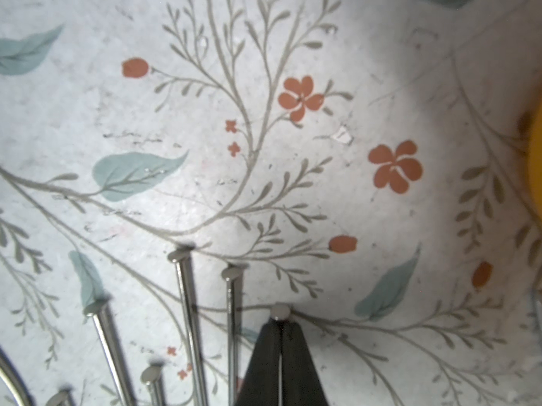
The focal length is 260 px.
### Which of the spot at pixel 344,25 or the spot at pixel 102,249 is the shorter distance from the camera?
The spot at pixel 344,25.

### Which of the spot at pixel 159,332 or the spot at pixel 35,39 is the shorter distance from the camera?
The spot at pixel 35,39.

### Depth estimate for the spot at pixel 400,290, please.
91 mm.

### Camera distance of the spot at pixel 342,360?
100 mm.

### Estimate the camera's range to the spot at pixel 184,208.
89 mm.

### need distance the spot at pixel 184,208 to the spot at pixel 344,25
72 mm.

